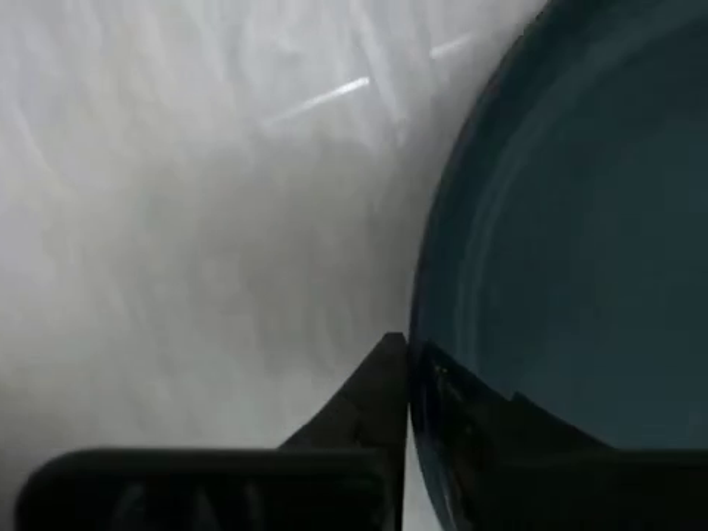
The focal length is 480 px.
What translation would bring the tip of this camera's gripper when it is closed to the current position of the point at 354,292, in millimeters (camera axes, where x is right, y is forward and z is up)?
(-12, 17, 12)

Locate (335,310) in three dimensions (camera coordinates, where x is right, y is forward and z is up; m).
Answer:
(-0.005, 0.126, -0.012)

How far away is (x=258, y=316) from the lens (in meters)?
0.126

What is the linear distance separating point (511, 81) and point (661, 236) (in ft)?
0.181

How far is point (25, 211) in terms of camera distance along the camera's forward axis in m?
0.118

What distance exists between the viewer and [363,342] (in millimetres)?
128

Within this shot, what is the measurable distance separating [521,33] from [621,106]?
0.030 metres

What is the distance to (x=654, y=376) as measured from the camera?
125mm

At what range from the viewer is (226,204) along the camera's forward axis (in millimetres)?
120

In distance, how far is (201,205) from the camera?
0.394 ft

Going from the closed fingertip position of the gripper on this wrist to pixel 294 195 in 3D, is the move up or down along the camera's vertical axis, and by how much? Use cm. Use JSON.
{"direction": "up", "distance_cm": 3.7}

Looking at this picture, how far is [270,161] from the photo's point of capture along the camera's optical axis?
0.390ft

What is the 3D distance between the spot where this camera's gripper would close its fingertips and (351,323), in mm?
22

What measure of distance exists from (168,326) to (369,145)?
2.75 inches

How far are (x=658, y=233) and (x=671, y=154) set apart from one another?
20 mm

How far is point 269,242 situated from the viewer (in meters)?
0.122

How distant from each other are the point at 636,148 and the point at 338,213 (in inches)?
2.97

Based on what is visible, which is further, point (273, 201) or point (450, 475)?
point (273, 201)

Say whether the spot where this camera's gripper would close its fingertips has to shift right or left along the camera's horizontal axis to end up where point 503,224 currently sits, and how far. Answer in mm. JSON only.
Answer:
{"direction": "right", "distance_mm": 25}

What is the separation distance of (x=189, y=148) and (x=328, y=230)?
1.56 inches

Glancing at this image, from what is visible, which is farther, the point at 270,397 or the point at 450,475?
the point at 270,397

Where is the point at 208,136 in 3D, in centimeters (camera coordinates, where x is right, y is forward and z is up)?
(-3.6, 11.7, 3.2)

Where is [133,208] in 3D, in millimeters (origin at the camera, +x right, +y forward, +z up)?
(-55, 119, 14)

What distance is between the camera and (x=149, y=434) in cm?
13.0

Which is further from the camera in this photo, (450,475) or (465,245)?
(465,245)
